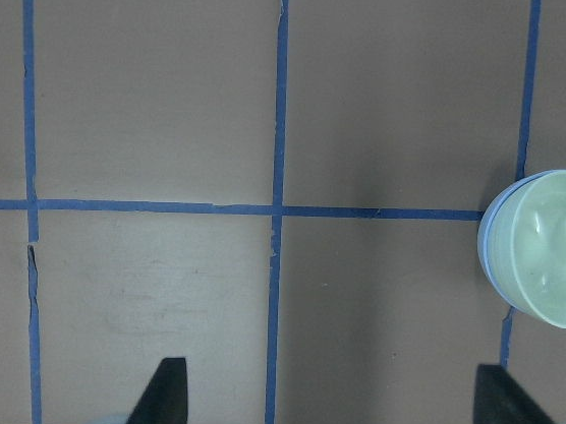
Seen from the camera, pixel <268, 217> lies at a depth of 47.3 cm.
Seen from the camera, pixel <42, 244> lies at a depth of 47.0 cm.
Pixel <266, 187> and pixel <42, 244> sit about 23.2 cm from each other.
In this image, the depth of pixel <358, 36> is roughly 45.8 cm.
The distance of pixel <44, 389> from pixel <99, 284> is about 12.9 cm.
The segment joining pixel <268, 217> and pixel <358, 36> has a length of 19.6 cm.
